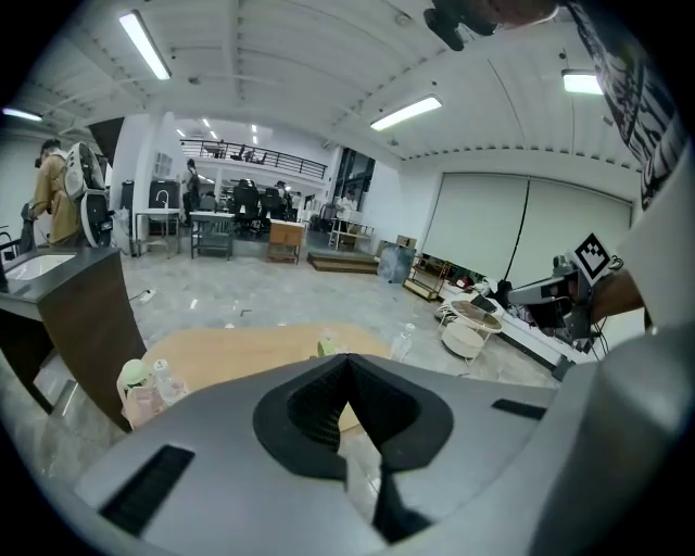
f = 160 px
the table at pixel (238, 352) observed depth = 51 centimeters
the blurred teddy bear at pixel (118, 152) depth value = Not in this picture
